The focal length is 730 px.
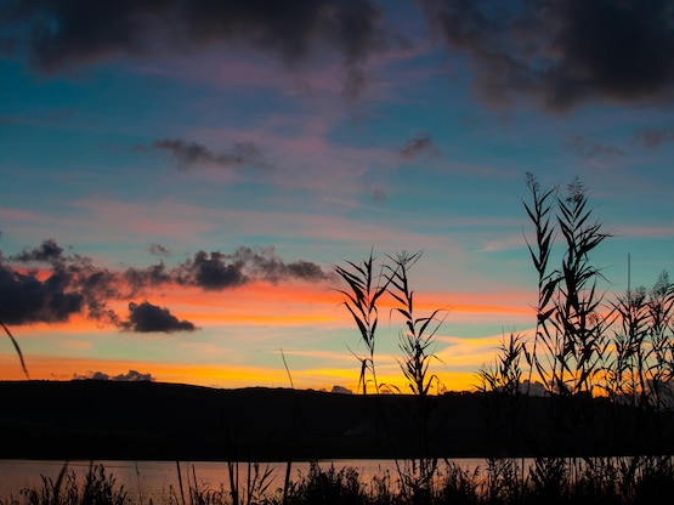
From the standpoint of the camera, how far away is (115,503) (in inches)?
526

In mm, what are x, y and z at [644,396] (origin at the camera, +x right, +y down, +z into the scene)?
(3161, 1481, 7467)

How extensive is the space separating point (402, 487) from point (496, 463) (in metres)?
2.01

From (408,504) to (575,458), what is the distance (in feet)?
6.41

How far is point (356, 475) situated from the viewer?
590 inches

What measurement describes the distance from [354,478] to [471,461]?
51.8 meters

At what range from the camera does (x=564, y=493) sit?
23.7 ft

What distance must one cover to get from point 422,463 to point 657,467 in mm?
2452

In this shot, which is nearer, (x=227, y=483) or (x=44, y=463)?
(x=227, y=483)

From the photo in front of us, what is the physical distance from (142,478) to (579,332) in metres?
32.5

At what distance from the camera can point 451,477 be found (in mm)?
11449

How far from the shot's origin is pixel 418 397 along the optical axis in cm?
726

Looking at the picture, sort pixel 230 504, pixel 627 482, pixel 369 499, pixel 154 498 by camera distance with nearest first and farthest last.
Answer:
1. pixel 627 482
2. pixel 369 499
3. pixel 230 504
4. pixel 154 498

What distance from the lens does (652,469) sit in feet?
24.1

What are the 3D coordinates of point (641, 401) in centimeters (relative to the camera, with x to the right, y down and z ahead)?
(304, 148, 724)

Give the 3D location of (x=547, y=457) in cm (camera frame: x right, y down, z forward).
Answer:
(186, 181, 645)

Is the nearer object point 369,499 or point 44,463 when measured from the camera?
point 369,499

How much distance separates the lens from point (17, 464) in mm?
49330

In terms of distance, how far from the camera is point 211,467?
4984cm

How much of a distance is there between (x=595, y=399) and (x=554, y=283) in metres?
2.23

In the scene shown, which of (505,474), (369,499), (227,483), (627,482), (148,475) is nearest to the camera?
(627,482)

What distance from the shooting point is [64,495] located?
46.6 ft

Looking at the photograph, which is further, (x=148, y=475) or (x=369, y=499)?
(x=148, y=475)
